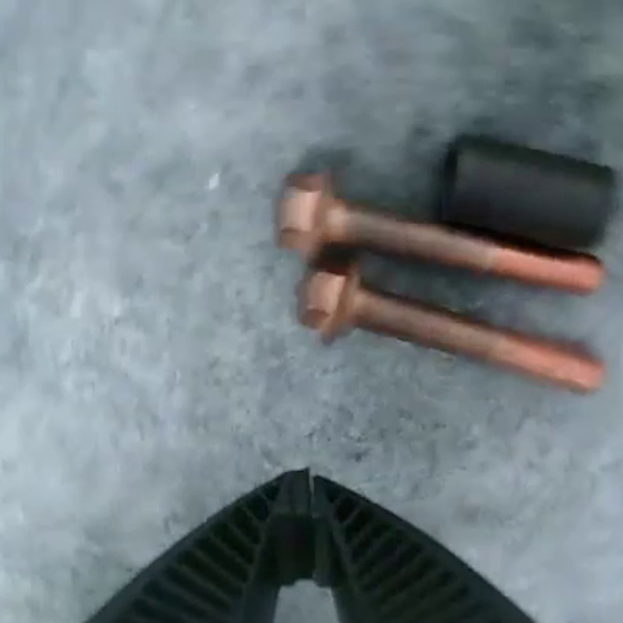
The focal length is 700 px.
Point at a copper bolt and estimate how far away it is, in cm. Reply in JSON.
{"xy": [316, 218], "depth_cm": 14.1}
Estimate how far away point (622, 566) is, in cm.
19.6
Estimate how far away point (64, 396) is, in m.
0.167
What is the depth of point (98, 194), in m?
0.152
